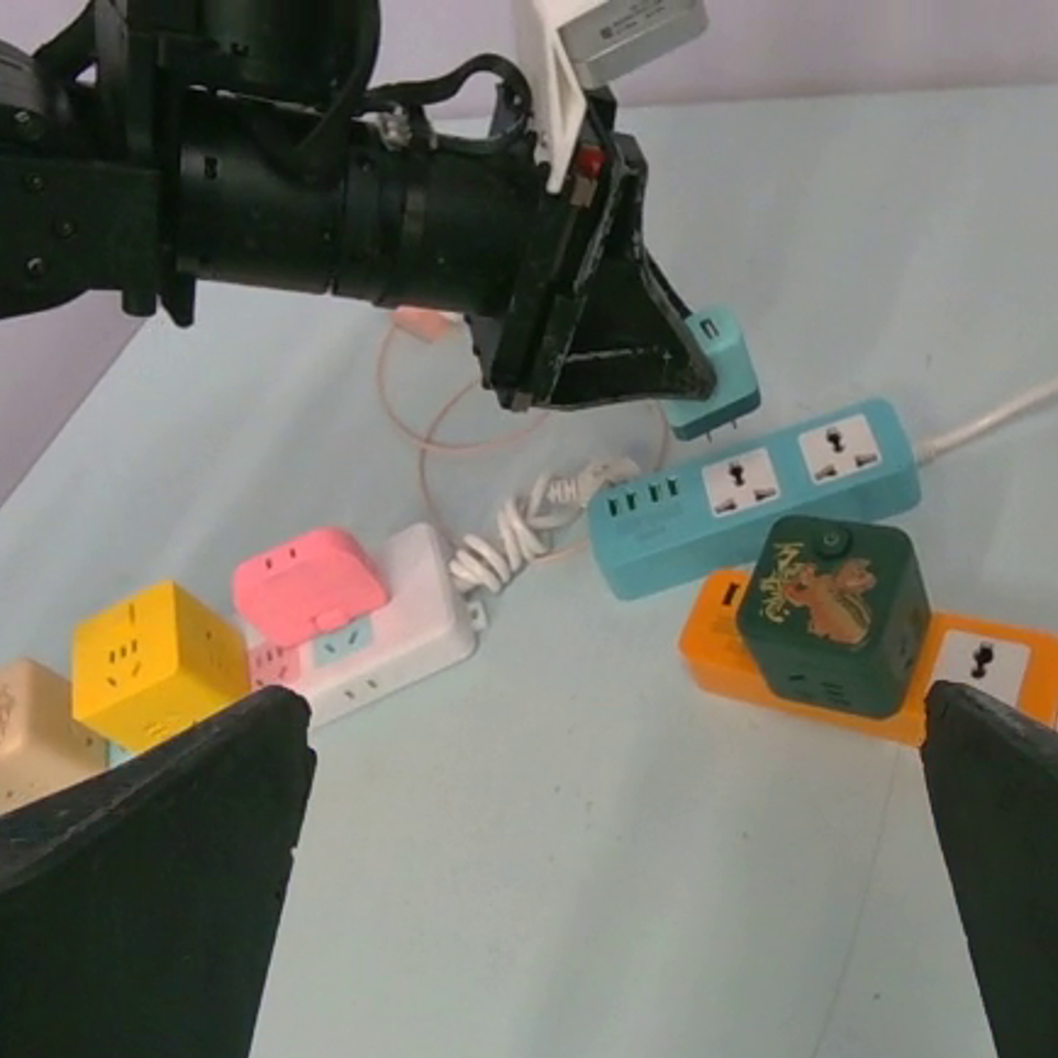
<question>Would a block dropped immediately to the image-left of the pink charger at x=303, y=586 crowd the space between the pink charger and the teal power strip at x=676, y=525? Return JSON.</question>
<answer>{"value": "no"}</answer>
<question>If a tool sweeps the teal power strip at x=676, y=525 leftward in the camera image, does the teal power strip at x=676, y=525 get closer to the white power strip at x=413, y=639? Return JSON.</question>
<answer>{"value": "yes"}</answer>
